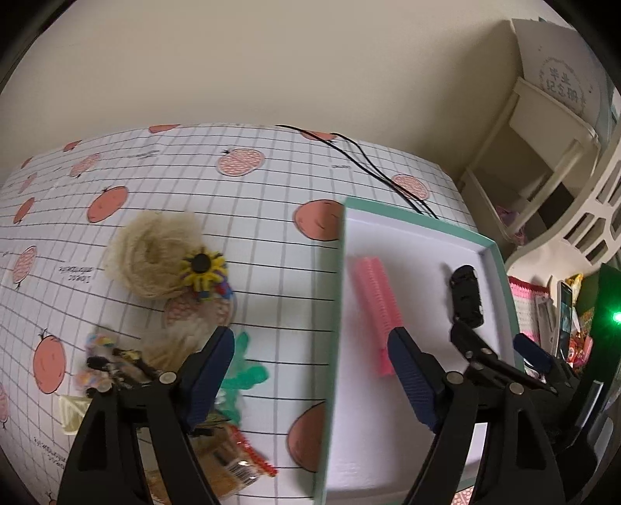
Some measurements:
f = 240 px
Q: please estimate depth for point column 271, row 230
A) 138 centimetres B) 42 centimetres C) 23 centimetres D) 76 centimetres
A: C)
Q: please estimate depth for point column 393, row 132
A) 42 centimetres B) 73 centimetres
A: A)
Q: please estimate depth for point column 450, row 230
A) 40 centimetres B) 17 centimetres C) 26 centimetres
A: C)
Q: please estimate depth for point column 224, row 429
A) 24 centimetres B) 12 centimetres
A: B)
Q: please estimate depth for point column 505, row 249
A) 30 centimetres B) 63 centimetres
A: A)
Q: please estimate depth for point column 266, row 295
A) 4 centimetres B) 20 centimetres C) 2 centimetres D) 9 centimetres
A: B)
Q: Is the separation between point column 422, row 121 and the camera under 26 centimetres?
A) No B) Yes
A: A)
